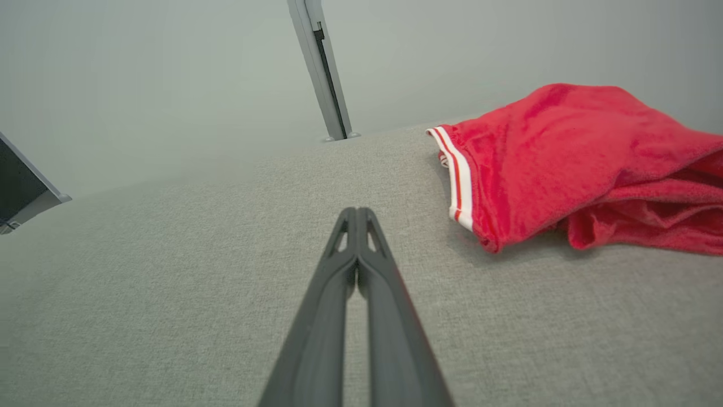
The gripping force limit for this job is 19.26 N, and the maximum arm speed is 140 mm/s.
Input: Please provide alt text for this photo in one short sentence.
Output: A closed gripper points toward a crumpled red fabric item with white-striped trim on a grey surface.
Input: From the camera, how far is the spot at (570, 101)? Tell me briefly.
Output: Close to 239 millimeters.
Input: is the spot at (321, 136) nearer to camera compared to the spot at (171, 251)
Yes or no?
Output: No
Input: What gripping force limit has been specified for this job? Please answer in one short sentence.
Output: The specified gripping force limit is 19.26 N.
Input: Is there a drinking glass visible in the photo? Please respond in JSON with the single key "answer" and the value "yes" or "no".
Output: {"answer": "no"}
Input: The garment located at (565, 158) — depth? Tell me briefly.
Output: Looks like 181 millimeters.
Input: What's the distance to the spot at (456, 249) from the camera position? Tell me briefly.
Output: The camera is 214 millimeters from the spot at (456, 249).
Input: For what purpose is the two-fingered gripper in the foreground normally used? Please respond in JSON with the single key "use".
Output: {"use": "grasping and holding objects"}
